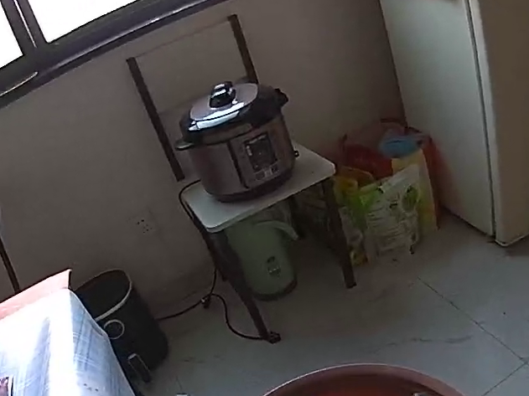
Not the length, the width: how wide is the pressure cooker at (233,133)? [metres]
About 0.288 metres
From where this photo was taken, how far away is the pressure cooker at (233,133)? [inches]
About 48.1 inches
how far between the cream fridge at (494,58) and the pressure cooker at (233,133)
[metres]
About 0.692 metres
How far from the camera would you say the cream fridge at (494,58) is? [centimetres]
About 117.2 centimetres
